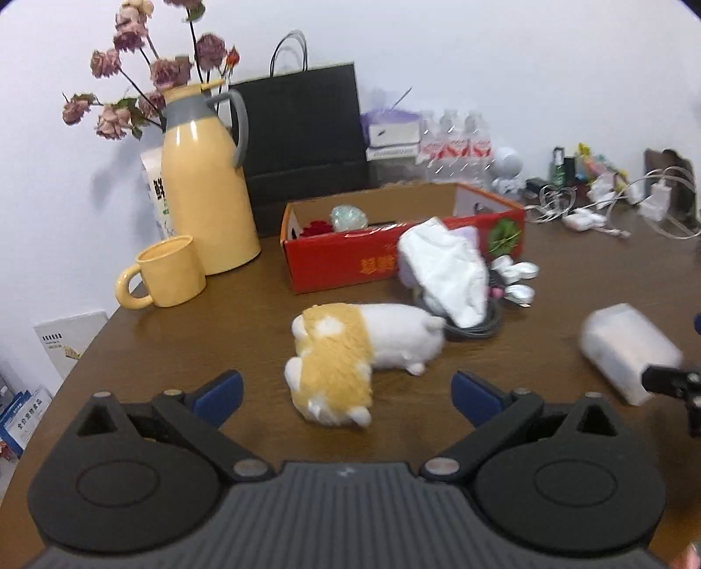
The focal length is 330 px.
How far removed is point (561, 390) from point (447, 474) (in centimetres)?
21.9

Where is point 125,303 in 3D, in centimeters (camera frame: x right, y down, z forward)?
(-31.2, 1.6, 38.4)

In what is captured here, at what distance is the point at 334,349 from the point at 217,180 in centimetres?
35.9

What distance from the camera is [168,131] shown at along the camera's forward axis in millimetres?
413

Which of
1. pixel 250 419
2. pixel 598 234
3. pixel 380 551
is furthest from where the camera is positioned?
pixel 598 234

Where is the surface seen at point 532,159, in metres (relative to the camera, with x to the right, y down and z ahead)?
(0.503, -0.362, 0.735)

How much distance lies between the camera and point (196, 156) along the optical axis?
420mm

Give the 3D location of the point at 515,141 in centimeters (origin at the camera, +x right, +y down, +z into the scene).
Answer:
(44.1, -39.5, 71.0)

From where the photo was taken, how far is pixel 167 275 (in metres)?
0.404

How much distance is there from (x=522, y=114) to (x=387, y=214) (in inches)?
19.92

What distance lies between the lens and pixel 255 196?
0.615m

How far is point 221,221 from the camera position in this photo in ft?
1.550

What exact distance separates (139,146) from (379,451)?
0.822m

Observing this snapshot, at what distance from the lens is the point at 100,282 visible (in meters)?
0.759

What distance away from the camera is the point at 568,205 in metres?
0.543

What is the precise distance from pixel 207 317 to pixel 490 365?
0.327 metres

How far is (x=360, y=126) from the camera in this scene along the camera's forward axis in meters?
0.573

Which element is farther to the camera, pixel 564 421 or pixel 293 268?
pixel 293 268

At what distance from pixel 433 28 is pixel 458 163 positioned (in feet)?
1.146

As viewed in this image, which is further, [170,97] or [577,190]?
[577,190]

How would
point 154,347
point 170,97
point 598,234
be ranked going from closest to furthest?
point 154,347, point 170,97, point 598,234

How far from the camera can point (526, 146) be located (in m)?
0.717

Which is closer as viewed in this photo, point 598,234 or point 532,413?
point 532,413
